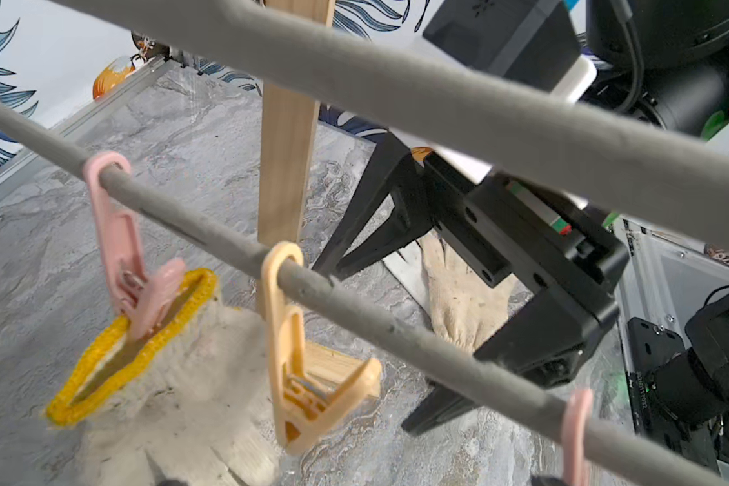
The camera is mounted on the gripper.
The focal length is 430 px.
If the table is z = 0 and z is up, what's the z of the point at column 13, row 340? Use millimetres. About 0 mm
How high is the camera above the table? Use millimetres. About 380 mm
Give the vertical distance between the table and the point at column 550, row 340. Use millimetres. About 250 mm
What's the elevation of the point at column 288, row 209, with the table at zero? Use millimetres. About 192 mm
